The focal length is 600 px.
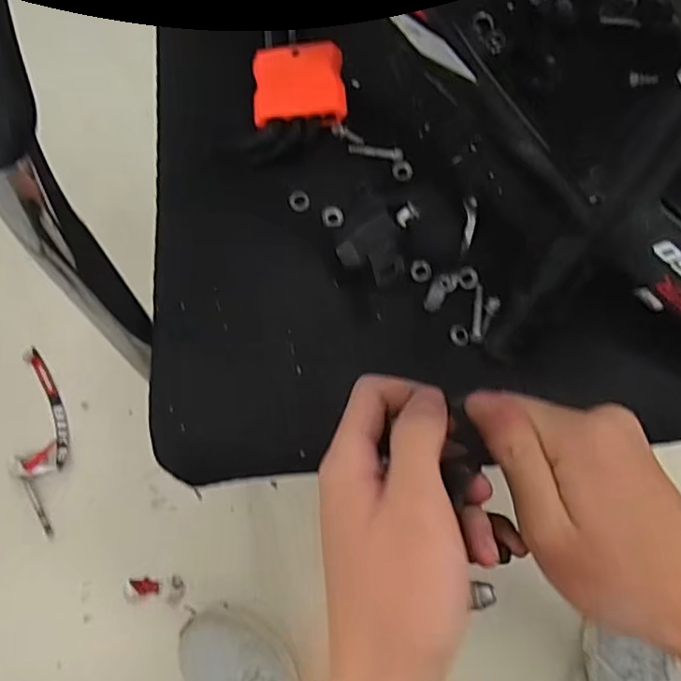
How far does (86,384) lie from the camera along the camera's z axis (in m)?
0.790

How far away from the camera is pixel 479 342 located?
34.6 centimetres

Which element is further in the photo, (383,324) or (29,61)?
(29,61)

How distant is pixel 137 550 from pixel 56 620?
4.91 inches

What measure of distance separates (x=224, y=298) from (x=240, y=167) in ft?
0.276

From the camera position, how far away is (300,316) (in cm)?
33.1

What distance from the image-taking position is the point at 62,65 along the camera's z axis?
66.1cm

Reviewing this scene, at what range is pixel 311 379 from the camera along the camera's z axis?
0.331m

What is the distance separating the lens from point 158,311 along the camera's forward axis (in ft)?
1.156

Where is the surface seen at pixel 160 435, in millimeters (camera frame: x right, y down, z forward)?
(-103, 55, 342)

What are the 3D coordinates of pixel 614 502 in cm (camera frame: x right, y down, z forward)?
(10.5, 6.2, 22.8)

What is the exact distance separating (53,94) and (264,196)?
457 mm

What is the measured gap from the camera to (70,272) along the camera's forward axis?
0.283 metres

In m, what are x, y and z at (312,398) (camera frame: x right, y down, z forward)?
(-0.015, 0.032, 0.330)

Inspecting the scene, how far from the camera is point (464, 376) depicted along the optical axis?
0.346m

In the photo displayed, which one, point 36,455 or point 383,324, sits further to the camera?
point 36,455

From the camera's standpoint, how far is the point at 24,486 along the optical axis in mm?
757

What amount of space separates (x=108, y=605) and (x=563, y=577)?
666 mm

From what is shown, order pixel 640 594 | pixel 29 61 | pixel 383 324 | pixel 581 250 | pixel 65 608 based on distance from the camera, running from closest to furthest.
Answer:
1. pixel 640 594
2. pixel 581 250
3. pixel 383 324
4. pixel 29 61
5. pixel 65 608

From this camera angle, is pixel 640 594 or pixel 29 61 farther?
pixel 29 61

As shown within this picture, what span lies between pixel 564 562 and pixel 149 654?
652 mm

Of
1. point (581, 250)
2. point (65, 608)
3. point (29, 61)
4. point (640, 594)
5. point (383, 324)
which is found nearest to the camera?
point (640, 594)

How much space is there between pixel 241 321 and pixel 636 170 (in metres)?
0.214
